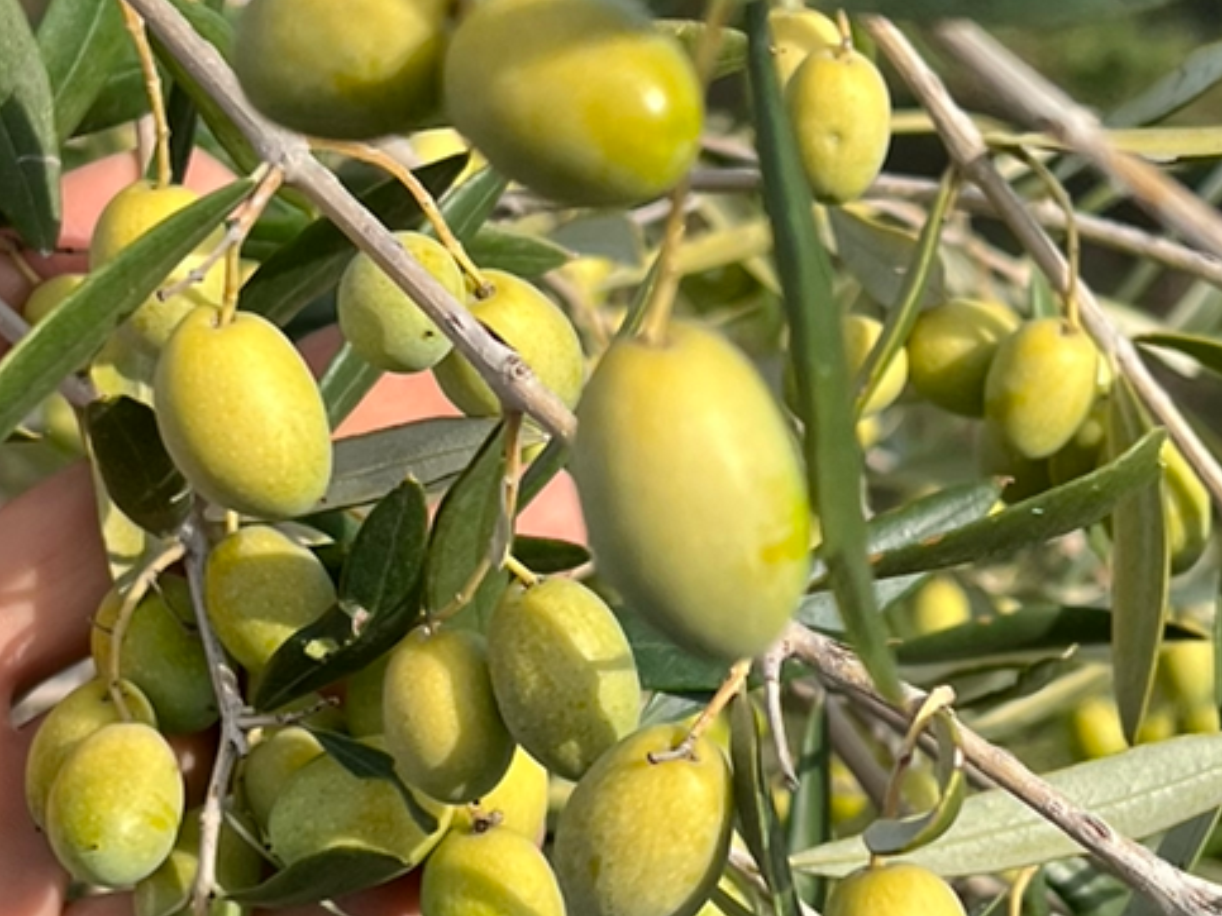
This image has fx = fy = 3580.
In the real world which is larger: the green olive at pixel (697, 489) or the slender olive leaf at pixel (818, 365)?
=> the slender olive leaf
In this picture, how far from the camera is the slender olive leaf at pixel (818, 365)? Roughly is fine. Write numbers in words.
=> twenty-five centimetres
